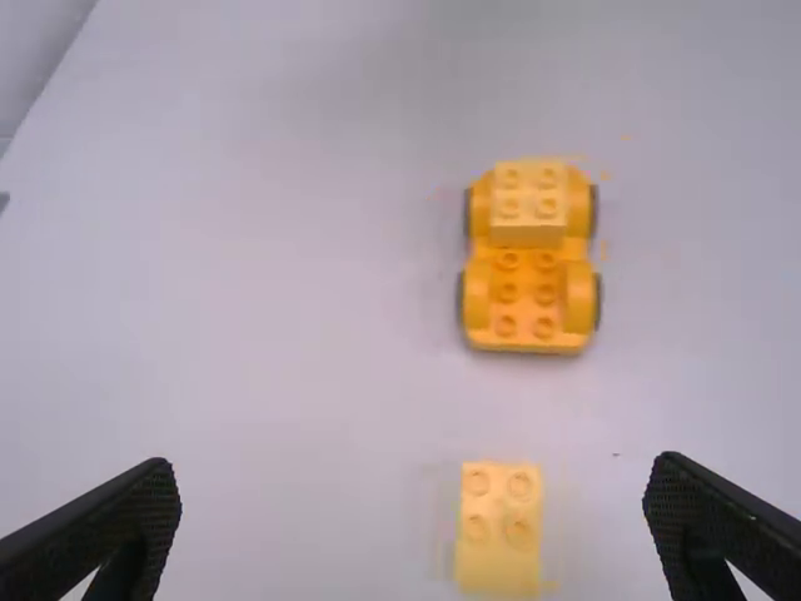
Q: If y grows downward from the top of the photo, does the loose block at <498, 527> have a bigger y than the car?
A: yes
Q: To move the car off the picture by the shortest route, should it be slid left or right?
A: right
